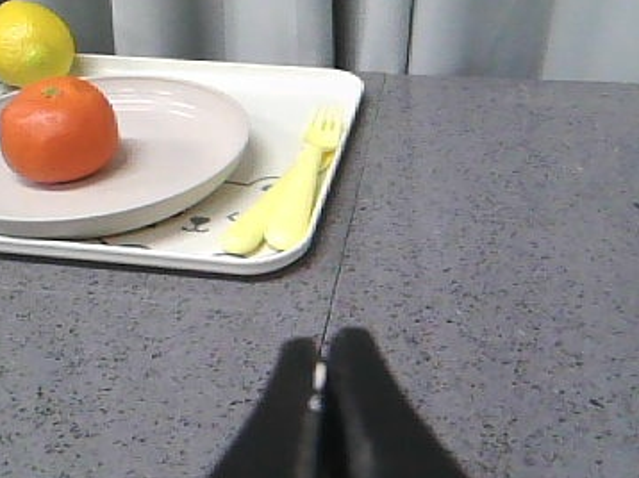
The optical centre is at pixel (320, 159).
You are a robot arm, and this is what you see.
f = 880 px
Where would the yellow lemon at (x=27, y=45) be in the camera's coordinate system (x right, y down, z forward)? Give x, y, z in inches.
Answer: (-8.4, -3.3, 25.2)
